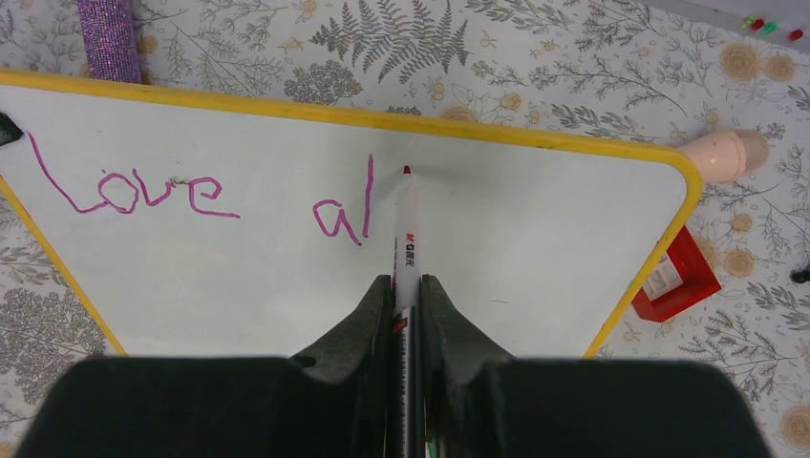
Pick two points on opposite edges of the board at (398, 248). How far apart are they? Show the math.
Real span ≈ 34.7 cm
Endpoints: (15, 206), (644, 276)
Span in the image = √((644 − 15)² + (276 − 206)²) = 633 px
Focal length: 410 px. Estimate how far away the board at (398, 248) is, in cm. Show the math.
Depth = focal length × real span / span in the image = 410 × 34.7 / 633 = 22.5 cm
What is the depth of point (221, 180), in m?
0.202
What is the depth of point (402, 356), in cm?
10.5
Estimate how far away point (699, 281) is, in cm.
37.4
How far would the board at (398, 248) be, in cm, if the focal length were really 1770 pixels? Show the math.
Depth = focal length × real span / span in the image = 1770 × 34.7 / 633 = 97.0 cm
